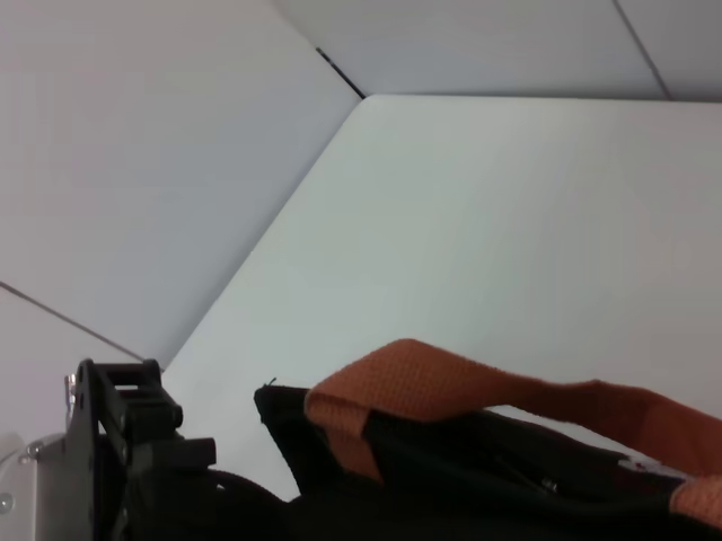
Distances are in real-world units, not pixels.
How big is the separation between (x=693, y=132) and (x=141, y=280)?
549 millimetres

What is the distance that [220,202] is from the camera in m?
0.769

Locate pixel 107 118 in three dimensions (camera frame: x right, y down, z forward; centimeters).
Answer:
(-25.8, -15.2, 68.0)

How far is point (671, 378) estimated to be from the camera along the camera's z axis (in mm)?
382

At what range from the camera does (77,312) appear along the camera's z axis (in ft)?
2.329

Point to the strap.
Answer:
(451, 383)

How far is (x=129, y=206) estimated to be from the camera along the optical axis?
2.339 ft

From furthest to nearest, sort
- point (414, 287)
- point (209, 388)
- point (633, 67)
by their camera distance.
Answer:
point (209, 388) > point (414, 287) > point (633, 67)

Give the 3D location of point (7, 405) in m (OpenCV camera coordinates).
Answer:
(-0.364, 0.134, 0.694)

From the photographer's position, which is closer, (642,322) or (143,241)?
(642,322)

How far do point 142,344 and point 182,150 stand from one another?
218 mm

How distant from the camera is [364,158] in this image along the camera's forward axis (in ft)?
2.429

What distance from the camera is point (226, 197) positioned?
77.1 cm

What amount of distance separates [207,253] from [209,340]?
0.336 feet

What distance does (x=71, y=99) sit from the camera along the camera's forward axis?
0.657 metres

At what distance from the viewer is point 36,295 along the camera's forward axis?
0.683 meters

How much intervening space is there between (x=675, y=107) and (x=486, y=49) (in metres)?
0.164

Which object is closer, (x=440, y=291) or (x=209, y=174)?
(x=440, y=291)
